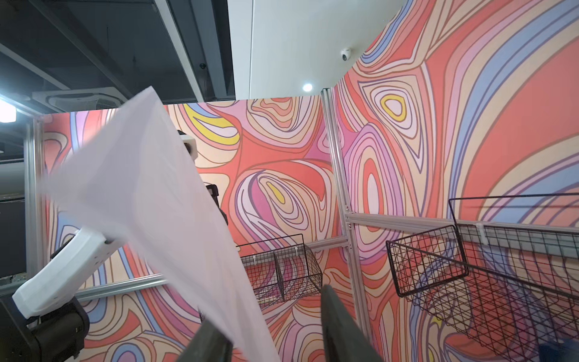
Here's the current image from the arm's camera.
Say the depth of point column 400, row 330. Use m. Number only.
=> 0.616
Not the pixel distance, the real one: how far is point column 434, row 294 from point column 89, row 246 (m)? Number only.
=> 0.738
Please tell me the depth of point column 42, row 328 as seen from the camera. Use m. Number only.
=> 0.339
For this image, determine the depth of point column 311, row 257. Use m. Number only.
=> 0.747
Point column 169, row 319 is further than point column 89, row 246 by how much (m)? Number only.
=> 0.331
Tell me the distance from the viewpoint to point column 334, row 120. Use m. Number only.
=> 0.839
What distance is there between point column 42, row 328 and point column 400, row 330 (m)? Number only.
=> 0.836
